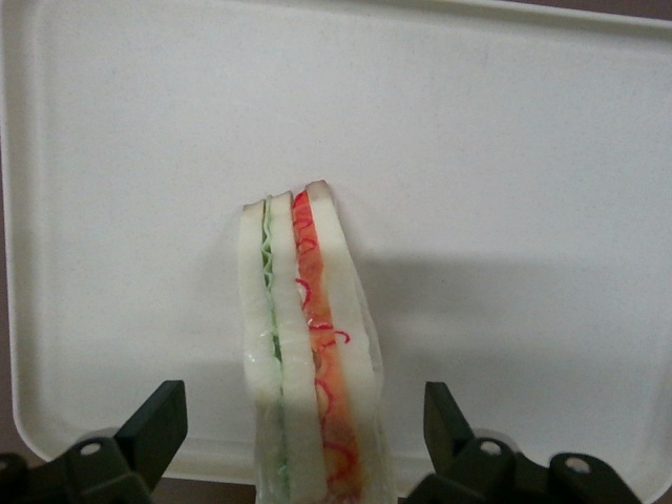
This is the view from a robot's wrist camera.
The camera sees point [380, 198] at a depth of 21.3 centimetres.
Of the tray at [504, 158] and the sandwich at [305, 347], the one with the larger depth is the tray.
Point [87, 126] lies at roughly 20.5 centimetres from the camera.
